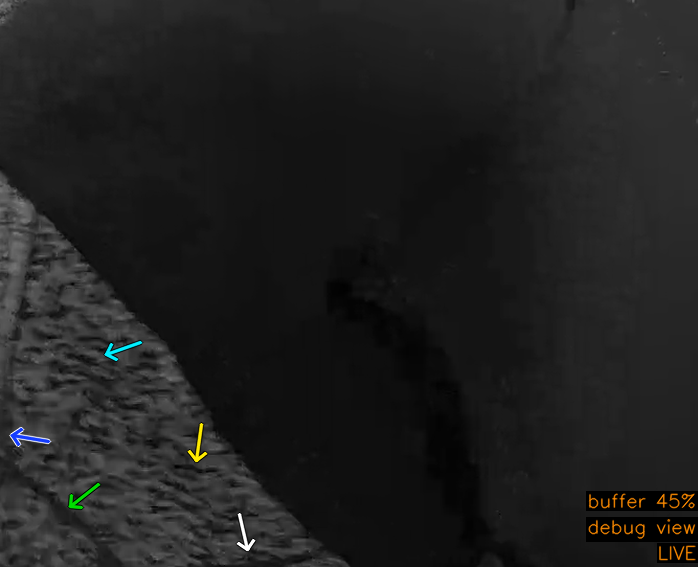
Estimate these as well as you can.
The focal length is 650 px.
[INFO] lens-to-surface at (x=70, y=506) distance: 10 centimetres.
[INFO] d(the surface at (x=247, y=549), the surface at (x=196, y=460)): 2 centimetres.
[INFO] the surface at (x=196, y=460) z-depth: 11 centimetres.
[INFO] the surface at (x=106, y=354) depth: 11 centimetres.
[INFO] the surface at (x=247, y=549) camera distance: 12 centimetres.
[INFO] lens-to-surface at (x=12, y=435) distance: 10 centimetres.
